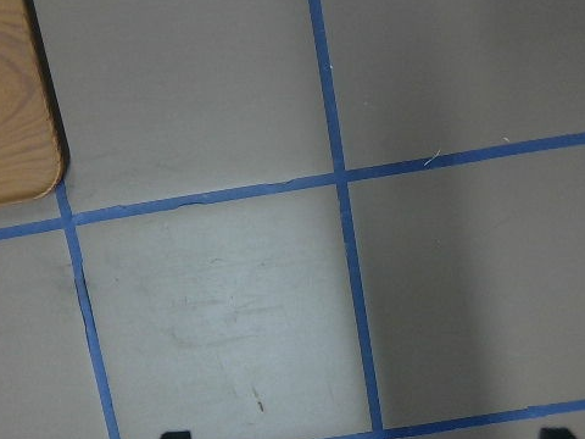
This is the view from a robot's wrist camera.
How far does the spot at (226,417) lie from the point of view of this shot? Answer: 515 mm
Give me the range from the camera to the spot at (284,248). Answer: 495 mm
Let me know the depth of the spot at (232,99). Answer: 483 mm
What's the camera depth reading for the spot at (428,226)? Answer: 485 mm
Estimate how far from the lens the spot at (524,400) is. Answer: 498 mm
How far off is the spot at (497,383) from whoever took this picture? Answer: 497 mm
